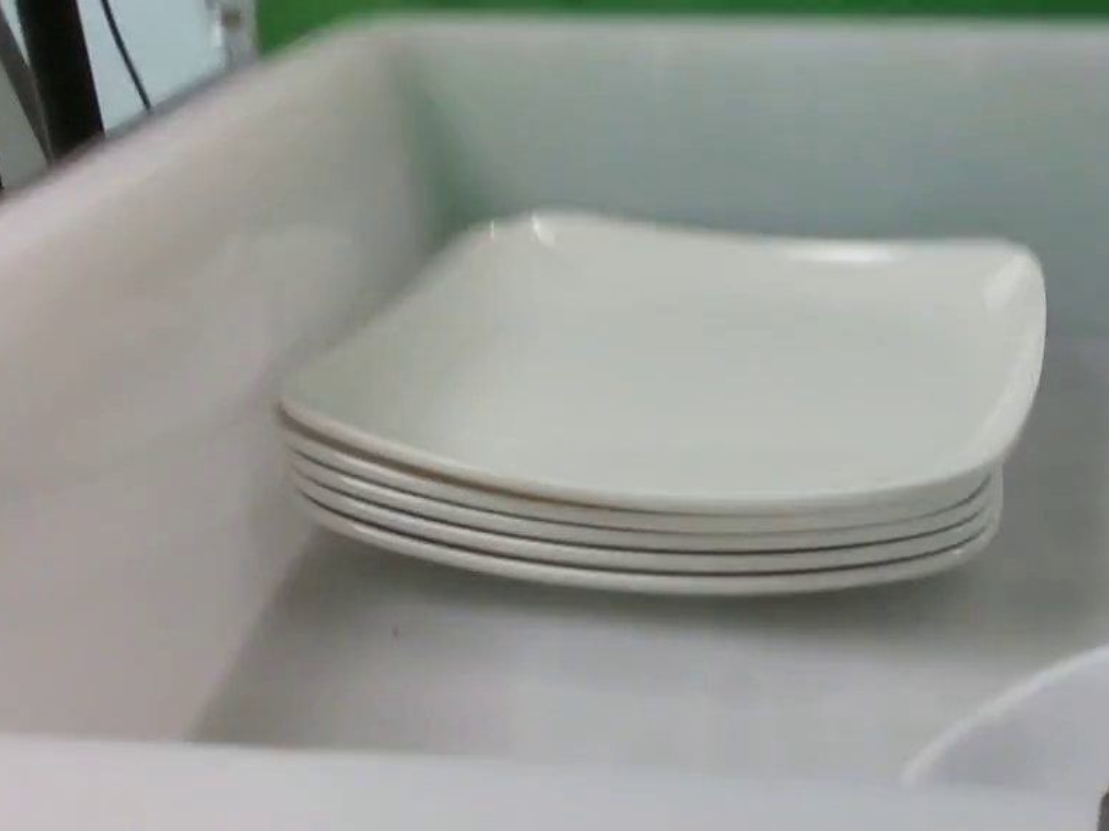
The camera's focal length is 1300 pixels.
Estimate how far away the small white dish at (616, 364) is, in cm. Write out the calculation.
Physical span ≈ 25.8 cm
Opposite edges: (344, 345), (1036, 389)
Span in the image = √((1036 - 344)² + (389 - 345)²) = 693 px
Distance = focal length · physical span / span in the image = 1300 · 25.8 / 693 = 48.4 cm
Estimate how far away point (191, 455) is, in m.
0.39
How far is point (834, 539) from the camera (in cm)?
38.1
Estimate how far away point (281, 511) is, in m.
0.44
